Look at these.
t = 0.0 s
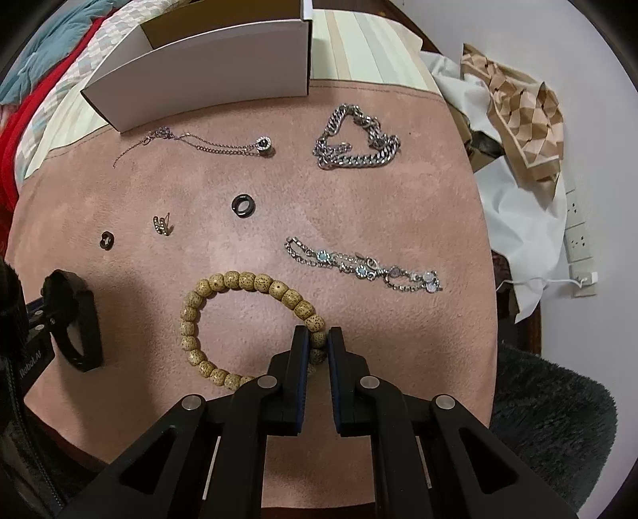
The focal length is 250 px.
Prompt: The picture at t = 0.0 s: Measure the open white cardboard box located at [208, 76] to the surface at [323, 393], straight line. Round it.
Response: 22 centimetres.

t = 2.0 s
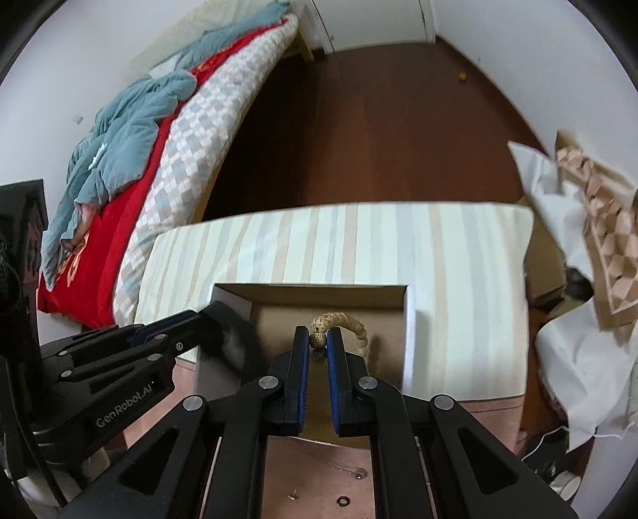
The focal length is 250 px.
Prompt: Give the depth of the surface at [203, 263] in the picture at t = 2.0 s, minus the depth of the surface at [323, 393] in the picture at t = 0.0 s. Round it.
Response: 21 centimetres.

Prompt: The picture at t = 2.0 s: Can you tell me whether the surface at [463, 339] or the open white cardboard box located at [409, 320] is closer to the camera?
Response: The open white cardboard box located at [409, 320].

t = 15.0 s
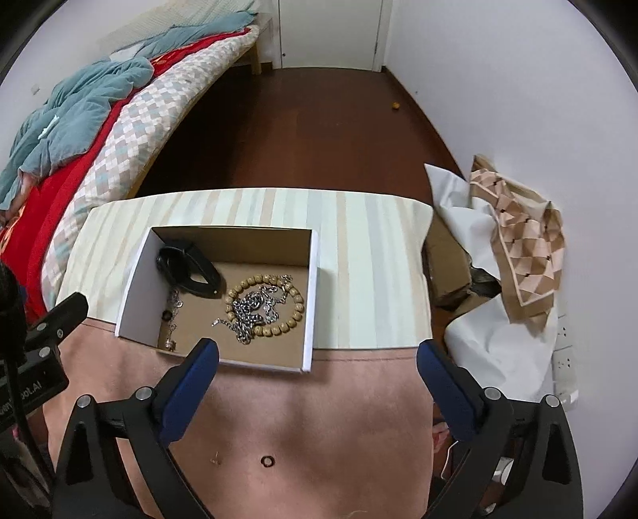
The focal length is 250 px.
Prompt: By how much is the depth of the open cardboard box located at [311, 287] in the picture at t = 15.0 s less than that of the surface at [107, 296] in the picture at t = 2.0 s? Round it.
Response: 15 centimetres.

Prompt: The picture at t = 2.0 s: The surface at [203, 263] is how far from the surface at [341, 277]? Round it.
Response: 21 centimetres.

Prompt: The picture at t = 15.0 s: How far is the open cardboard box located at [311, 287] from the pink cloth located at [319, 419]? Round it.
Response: 13 centimetres.

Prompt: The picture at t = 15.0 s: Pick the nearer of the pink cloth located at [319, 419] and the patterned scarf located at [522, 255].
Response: The pink cloth.

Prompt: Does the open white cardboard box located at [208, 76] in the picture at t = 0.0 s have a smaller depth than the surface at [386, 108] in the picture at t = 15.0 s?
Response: Yes.

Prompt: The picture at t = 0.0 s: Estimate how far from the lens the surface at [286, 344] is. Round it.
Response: 13 centimetres.

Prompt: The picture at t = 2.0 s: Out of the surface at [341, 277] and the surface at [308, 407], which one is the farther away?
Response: The surface at [341, 277].

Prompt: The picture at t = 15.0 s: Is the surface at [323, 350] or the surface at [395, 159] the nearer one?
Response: The surface at [323, 350].

